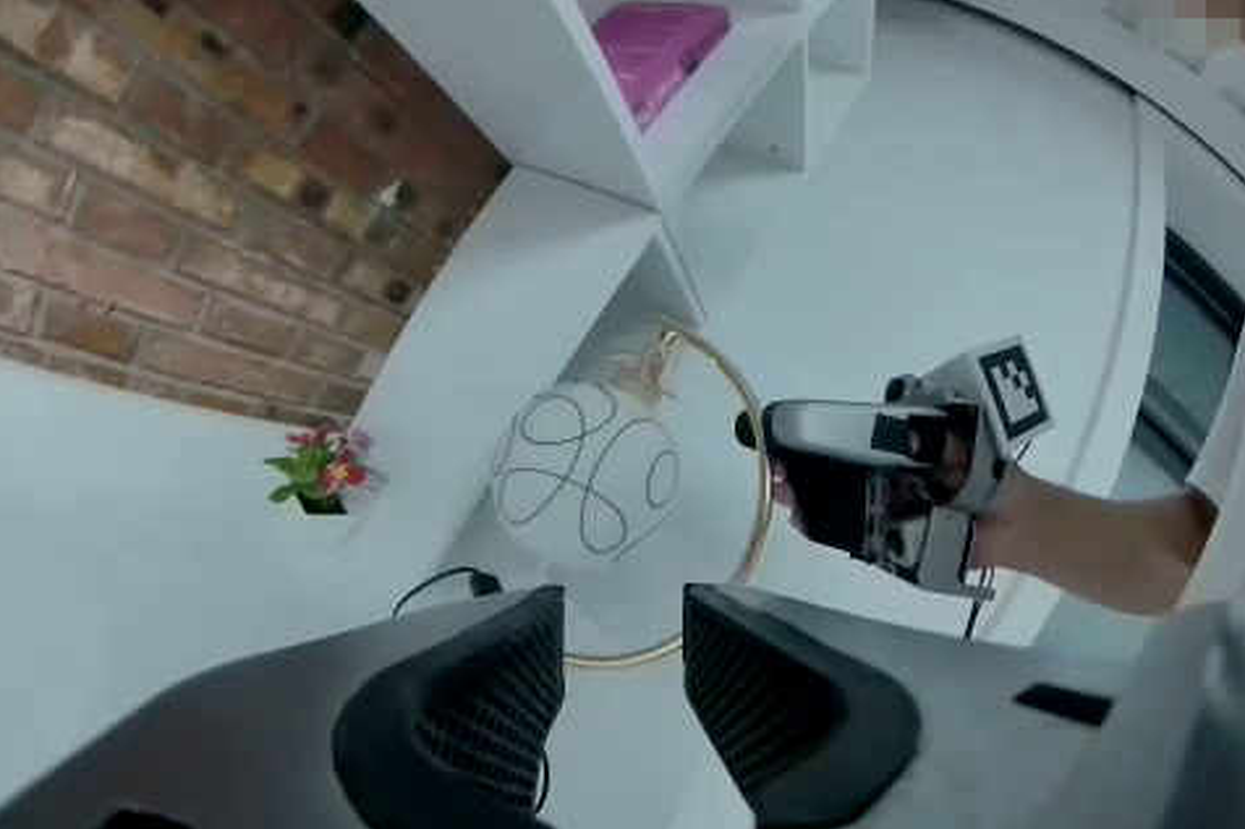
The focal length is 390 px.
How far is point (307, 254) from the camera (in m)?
0.390
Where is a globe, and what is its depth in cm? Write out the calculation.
Position in the image: (589, 474)
Edge pixels: (557, 565), (616, 389)
Apparent span = √((616 - 557)² + (565 - 389)²) = 186 px
Actual span ≈ 11.6 cm
Distance from the camera = focal length · actual span / apparent span = 390 · 11.6 / 186 = 24.3 cm
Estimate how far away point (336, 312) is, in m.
0.456
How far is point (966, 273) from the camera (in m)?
0.649
